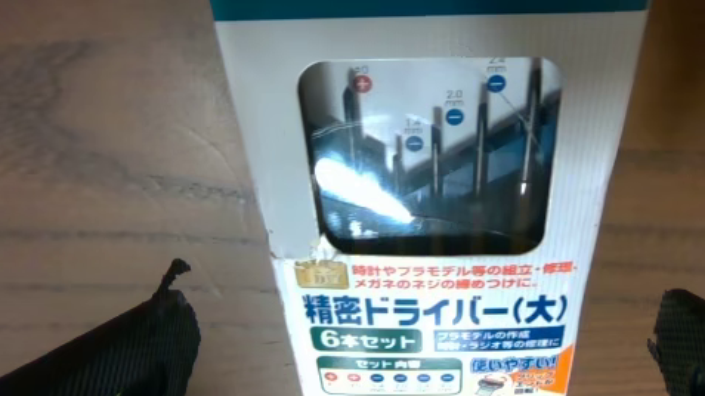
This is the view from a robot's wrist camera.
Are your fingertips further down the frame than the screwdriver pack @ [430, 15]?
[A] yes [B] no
[A] yes
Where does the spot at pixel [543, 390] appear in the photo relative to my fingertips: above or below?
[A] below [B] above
[A] below
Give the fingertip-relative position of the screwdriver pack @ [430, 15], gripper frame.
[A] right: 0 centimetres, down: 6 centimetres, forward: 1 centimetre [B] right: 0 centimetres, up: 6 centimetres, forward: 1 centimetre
[B] right: 0 centimetres, up: 6 centimetres, forward: 1 centimetre
